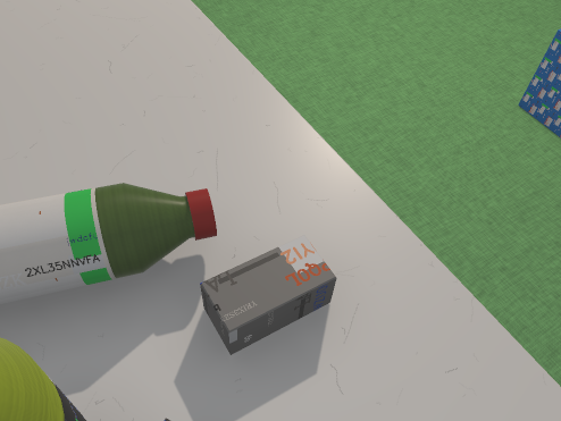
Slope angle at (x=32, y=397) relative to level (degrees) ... 63
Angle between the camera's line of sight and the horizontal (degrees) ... 52
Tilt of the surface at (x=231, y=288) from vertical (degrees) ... 90
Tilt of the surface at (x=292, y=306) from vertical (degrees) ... 1
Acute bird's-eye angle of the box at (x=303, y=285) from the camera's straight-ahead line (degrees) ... 56
